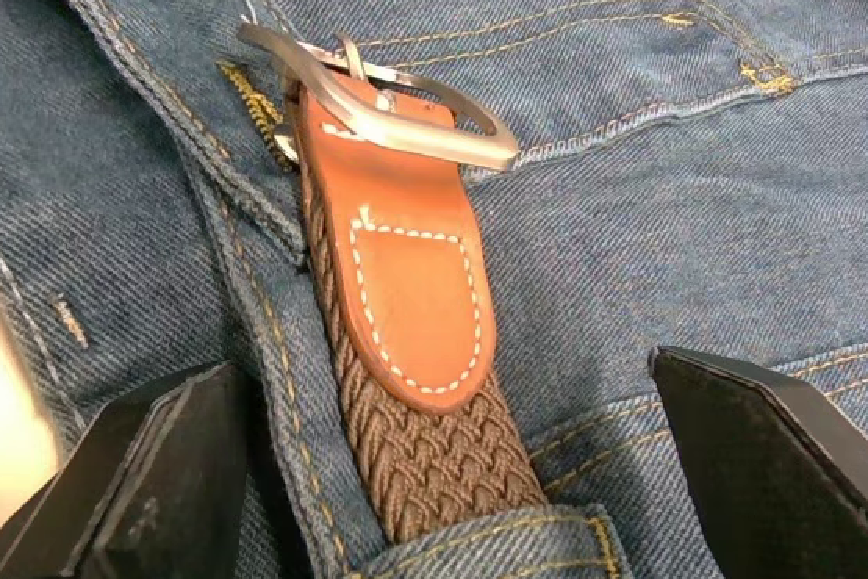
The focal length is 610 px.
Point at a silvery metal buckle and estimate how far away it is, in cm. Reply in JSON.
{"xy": [304, 64], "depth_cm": 9.5}
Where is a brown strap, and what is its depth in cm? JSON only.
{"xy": [435, 471], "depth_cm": 8.5}
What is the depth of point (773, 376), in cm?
7.7
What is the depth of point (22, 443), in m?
0.09
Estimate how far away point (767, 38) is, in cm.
17.9
